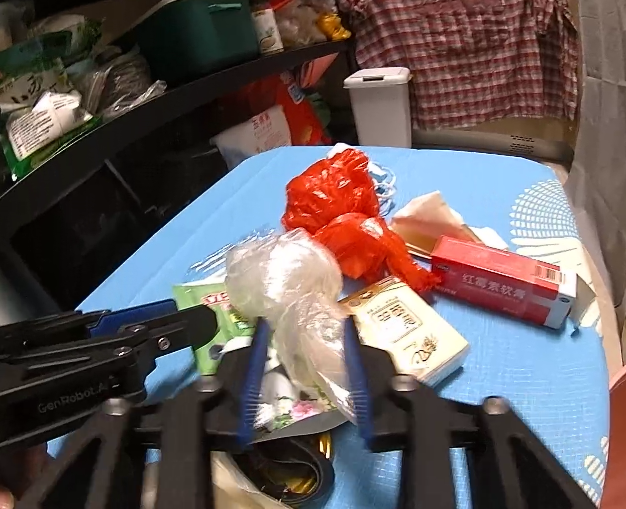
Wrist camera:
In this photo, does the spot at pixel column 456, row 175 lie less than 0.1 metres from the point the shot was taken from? No.
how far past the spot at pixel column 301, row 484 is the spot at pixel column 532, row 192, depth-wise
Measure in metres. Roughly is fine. 0.16
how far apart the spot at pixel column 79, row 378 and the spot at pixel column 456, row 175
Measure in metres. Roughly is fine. 0.38
